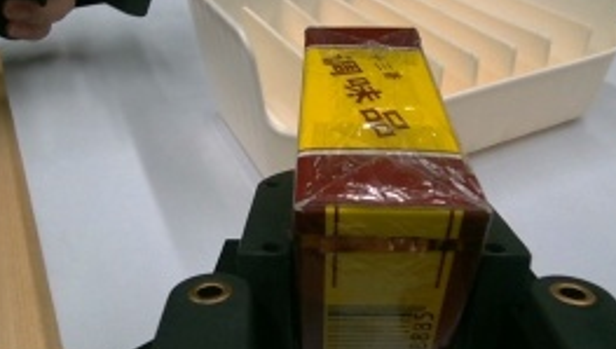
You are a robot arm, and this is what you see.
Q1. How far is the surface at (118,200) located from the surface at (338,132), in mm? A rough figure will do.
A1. about 215 mm

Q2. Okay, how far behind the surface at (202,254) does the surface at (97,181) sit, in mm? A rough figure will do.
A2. about 45 mm

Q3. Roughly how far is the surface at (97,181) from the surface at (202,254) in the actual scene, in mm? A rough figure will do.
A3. about 87 mm

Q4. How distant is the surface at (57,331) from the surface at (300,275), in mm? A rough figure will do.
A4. about 178 mm

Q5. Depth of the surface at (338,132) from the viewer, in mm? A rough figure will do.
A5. about 83 mm

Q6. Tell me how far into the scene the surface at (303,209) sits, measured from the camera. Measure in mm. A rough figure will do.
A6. about 69 mm

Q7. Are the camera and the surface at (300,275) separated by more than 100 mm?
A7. no

